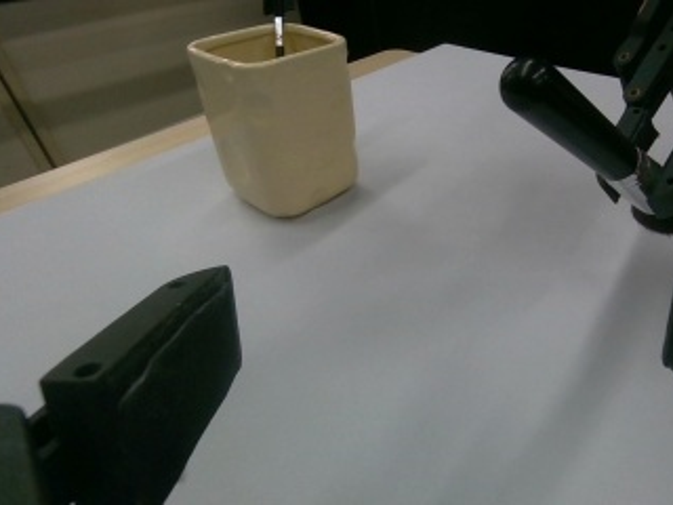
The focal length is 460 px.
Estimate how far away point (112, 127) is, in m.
1.373
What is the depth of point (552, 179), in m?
0.361
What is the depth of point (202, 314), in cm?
7.9
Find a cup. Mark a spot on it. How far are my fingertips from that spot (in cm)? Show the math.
Where the fingertips would meet: pixel (445, 283), depth ≈ 11.4 cm
Cup: pixel (276, 99), depth ≈ 26.5 cm
Ahead = object depth - fingertip depth = 26.5 - 11.4 = 15.1 cm
Right of the fingertips ≈ -8.5 cm
Down from the fingertips ≈ -9.7 cm
Distance = √(ahead² + right² + down²) = √(15.1² + (-8.5)² + (-9.7)²) = 19.9 cm
